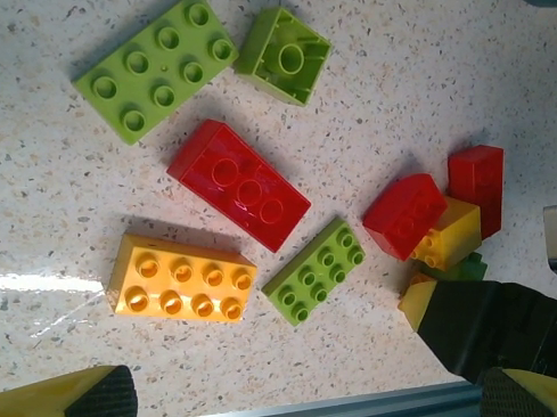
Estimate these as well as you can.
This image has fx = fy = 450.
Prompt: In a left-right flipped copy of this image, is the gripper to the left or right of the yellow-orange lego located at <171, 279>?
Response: left

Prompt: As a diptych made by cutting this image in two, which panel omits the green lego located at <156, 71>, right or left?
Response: right

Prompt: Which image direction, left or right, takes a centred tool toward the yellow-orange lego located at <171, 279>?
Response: left

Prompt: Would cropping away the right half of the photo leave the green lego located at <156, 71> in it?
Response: yes

